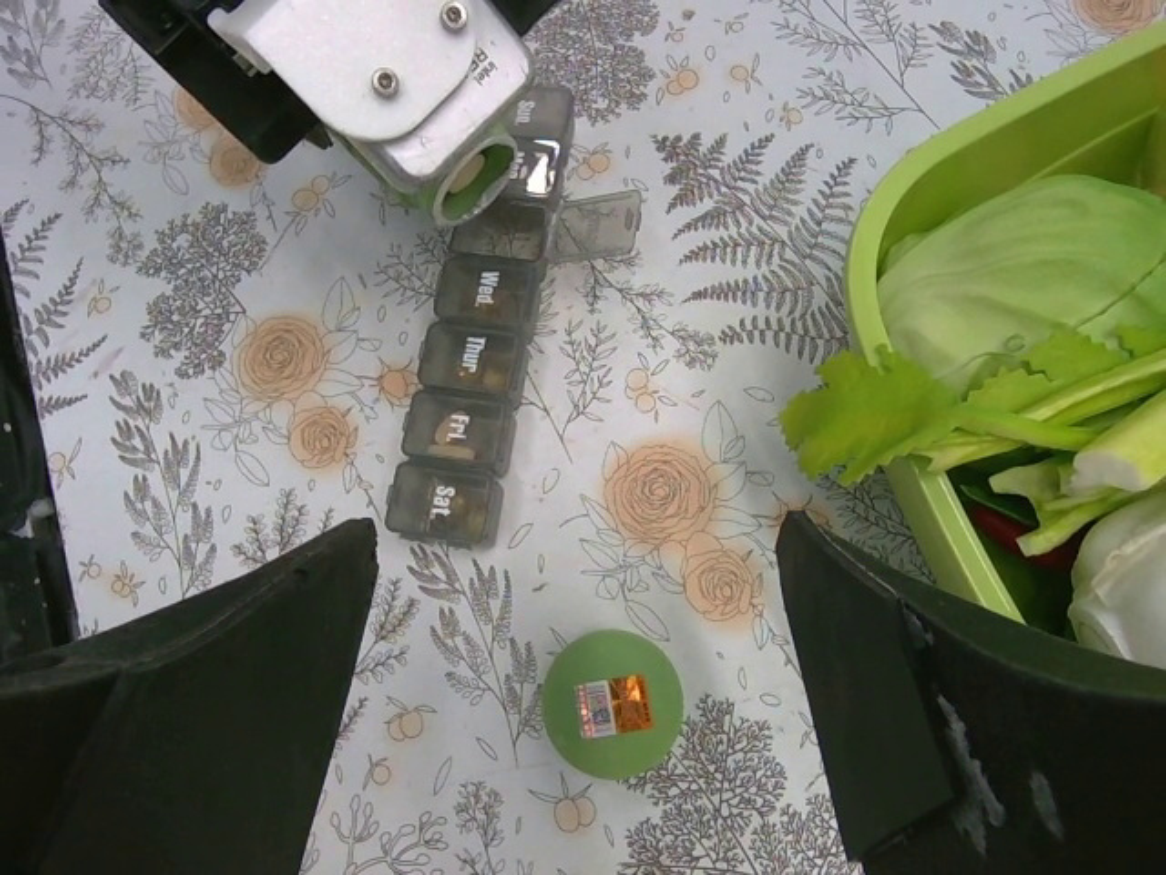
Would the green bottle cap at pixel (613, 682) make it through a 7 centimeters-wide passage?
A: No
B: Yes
B: Yes
